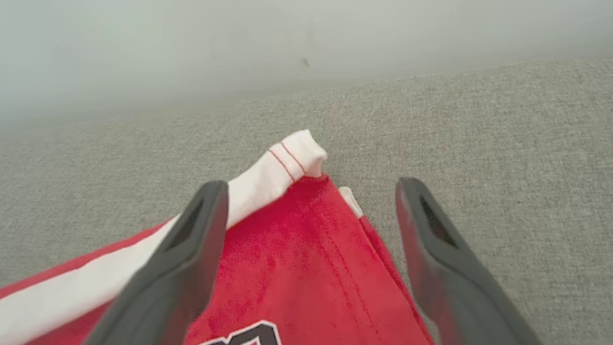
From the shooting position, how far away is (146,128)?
26.0 centimetres

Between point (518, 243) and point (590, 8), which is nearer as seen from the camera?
point (518, 243)

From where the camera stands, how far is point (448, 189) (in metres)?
0.153

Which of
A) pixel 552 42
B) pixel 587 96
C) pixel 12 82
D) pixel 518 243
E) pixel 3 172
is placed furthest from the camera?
pixel 12 82

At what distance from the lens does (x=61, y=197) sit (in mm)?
236

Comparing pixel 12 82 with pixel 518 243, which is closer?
pixel 518 243

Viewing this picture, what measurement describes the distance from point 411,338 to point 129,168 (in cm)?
17.9

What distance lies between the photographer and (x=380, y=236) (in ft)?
0.487

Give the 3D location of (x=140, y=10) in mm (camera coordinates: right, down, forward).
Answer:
(-150, -147, 390)

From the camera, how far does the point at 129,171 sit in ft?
0.762

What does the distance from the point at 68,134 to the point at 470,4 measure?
0.318 metres

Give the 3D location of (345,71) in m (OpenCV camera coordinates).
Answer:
(0.038, -0.098, 0.406)

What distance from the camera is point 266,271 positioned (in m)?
0.150

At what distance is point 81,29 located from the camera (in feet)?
1.371

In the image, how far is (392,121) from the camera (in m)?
0.188

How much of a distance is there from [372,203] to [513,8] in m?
0.266

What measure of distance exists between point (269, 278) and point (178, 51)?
331 mm

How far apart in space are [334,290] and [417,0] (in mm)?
284

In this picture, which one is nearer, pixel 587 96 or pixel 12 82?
pixel 587 96

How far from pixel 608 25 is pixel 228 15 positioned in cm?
32.0

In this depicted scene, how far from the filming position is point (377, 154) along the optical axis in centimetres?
17.8

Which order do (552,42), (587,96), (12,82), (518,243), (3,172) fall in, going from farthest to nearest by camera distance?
(12,82)
(552,42)
(3,172)
(587,96)
(518,243)

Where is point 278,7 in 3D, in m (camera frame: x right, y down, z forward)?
(-0.024, -0.142, 0.366)
